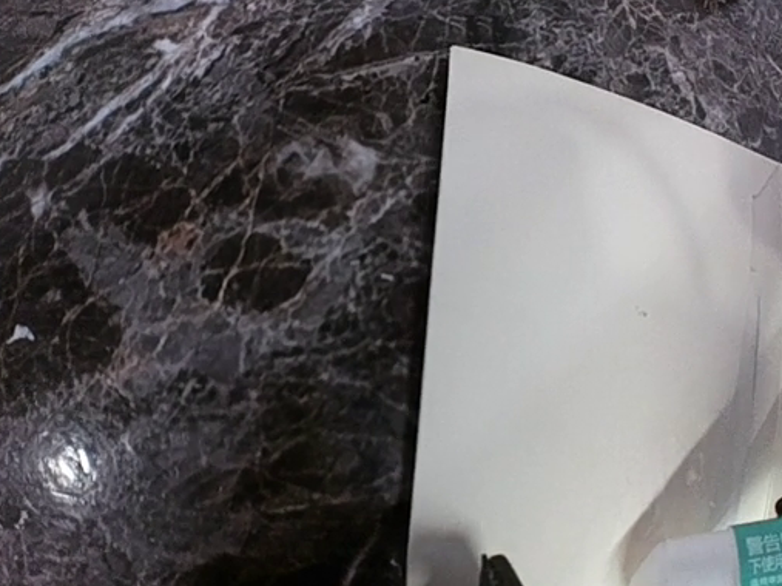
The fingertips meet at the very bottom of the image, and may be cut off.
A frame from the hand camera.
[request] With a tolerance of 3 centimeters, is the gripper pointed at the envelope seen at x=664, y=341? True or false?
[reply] false
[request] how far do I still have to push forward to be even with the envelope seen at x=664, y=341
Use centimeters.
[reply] 4.0
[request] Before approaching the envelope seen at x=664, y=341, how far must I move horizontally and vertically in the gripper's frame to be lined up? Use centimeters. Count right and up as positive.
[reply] [5.2, 3.0]
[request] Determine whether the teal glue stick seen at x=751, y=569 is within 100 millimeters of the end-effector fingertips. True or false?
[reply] true
